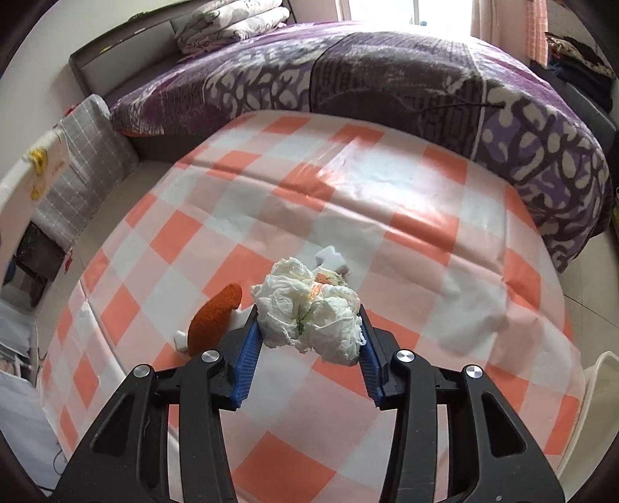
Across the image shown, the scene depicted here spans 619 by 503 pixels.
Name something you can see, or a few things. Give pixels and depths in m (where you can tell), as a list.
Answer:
- purple quilt (387, 77): 0.251 m
- white bin (602, 402)
- crumpled white tissue wad (310, 310): 0.098 m
- table (426, 248): 0.169 m

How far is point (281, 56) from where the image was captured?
1.091ft

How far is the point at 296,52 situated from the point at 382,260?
1.326 ft

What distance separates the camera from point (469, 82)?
0.657ft

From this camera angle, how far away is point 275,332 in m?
0.097

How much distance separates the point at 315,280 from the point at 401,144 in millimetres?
229

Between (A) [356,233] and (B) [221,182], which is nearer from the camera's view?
(A) [356,233]

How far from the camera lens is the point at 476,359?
0.122 m

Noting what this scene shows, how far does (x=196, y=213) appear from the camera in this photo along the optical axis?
9.46 inches

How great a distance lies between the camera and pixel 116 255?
23.6 centimetres

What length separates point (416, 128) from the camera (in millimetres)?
270

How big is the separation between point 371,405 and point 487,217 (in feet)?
0.629

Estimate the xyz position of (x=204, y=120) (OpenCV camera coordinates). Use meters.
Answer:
(-0.257, -0.321, 0.476)

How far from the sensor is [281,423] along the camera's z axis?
0.128 m

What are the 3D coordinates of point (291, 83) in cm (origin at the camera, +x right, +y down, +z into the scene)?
(-2.9, -28.0, 32.2)

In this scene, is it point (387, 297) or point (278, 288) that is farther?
point (387, 297)

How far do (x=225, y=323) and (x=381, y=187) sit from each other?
0.174m

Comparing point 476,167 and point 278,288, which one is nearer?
point 278,288
